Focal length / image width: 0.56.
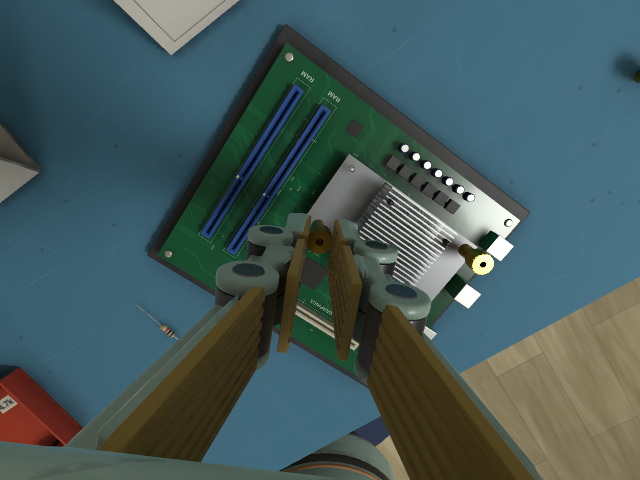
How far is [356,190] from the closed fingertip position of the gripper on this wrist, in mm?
97

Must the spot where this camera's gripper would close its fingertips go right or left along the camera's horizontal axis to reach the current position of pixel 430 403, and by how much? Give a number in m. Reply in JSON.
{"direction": "right", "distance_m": 0.027}

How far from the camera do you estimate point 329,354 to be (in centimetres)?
33.8

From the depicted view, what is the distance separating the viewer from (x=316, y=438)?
0.391 metres

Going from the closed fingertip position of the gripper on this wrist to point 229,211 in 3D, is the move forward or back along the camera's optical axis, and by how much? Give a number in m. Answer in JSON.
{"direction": "forward", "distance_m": 0.100}

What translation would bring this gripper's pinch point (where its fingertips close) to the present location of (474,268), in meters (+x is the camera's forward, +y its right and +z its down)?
(0.063, 0.110, 0.012)

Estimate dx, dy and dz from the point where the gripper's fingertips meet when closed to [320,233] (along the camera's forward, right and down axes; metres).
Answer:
(0.017, 0.001, -0.012)

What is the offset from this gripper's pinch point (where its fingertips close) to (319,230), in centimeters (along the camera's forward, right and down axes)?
(1.6, 0.0, -1.4)

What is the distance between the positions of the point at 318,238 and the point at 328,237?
0.017 meters

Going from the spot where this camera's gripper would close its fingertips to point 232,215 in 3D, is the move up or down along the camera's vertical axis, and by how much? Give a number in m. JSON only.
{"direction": "up", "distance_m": 0.028}

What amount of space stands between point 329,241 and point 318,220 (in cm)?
3.2

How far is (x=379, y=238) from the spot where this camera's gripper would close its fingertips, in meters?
0.075

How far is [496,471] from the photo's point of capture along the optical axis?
65 millimetres

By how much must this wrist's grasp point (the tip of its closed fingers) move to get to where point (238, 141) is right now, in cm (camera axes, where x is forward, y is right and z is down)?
(8.5, -6.2, -8.4)

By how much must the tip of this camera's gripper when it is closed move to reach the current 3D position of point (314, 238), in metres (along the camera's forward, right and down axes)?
(0.018, -0.003, -0.009)

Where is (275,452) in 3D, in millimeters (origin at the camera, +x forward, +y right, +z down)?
(396, -48, 227)

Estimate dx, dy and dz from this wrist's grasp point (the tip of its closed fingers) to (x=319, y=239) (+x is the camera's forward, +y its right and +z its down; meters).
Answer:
(0.031, 0.000, -0.009)

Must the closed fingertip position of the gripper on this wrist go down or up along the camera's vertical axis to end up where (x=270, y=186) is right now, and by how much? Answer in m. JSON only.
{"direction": "up", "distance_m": 0.050}

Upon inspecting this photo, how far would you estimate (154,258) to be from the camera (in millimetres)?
323
